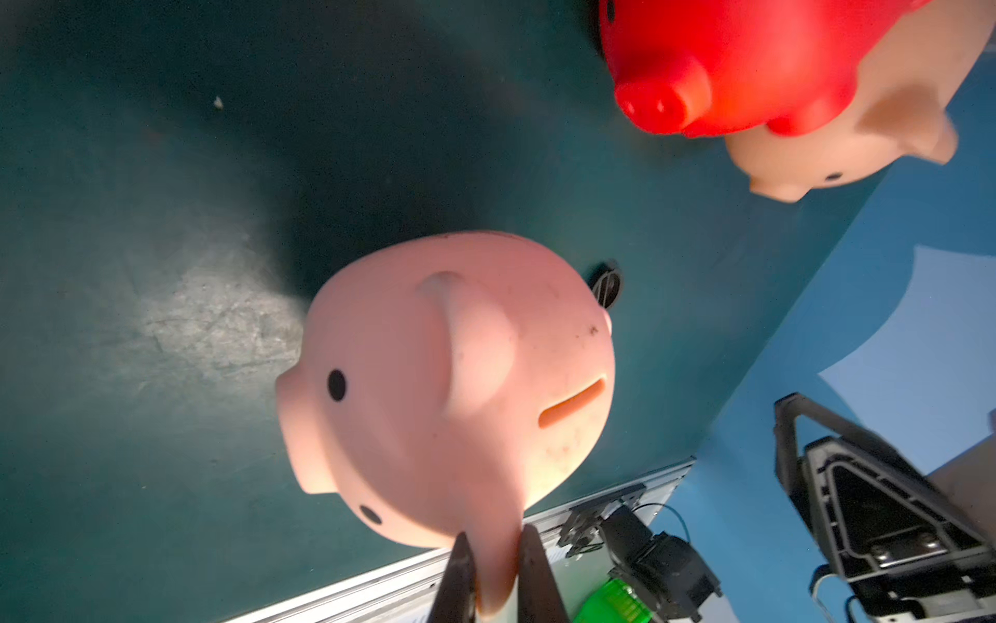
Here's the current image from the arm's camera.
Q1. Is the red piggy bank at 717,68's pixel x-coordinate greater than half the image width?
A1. Yes.

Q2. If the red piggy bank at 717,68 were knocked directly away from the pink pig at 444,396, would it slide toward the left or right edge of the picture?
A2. Right.

